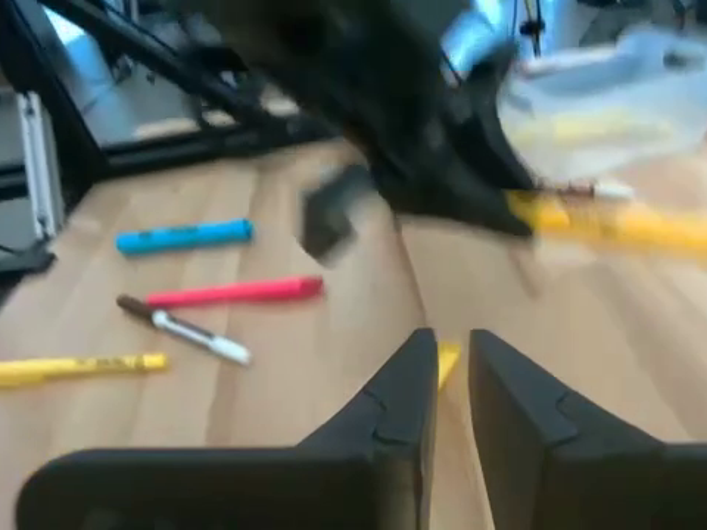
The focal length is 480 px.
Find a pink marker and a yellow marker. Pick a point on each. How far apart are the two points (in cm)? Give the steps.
Pink marker: at (298, 287), depth ≈ 34.4 cm
Yellow marker: at (12, 373), depth ≈ 31.0 cm
Difference in the image plane ≈ 18.8 cm
Depth difference = 34.4 - 31.0 = 3.4 cm
Total distance = √(difference in the image plane² + depth difference²) = √(18.8² + 3.4²) = 19.1 cm
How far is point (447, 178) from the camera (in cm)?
25.1
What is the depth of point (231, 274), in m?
0.382
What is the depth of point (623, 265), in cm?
34.0
